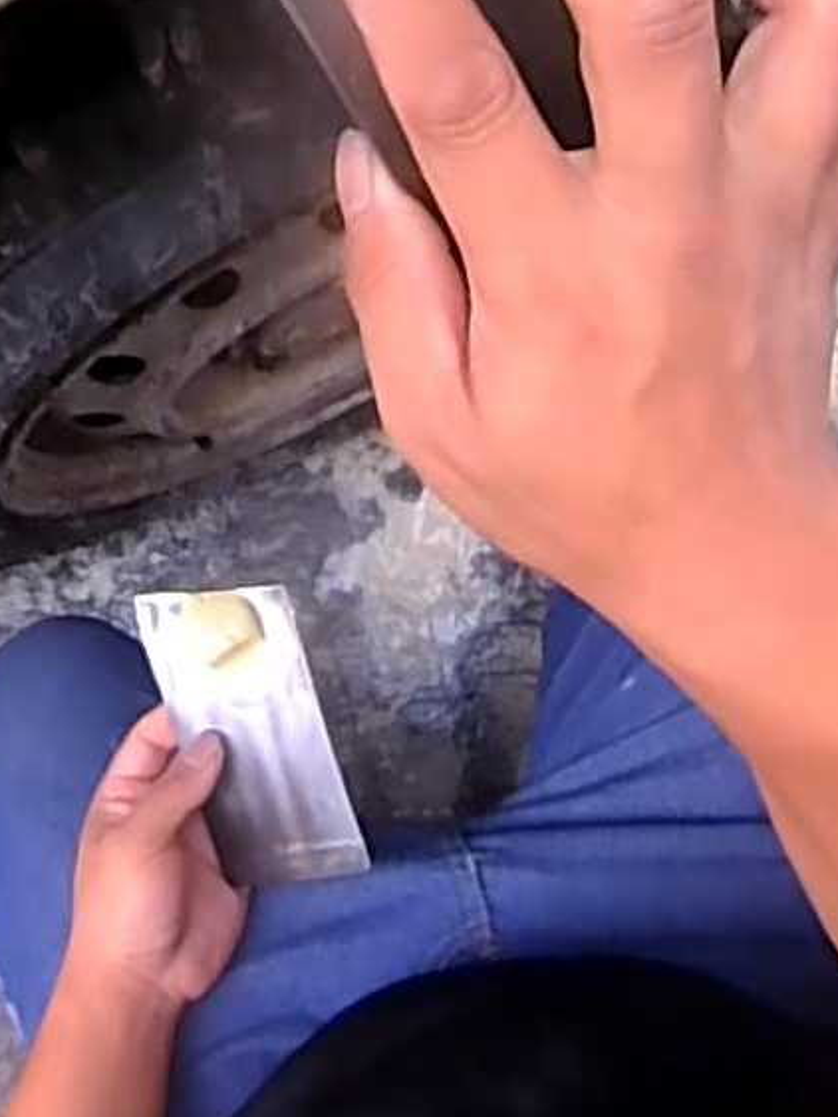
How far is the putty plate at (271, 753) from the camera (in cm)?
54.6
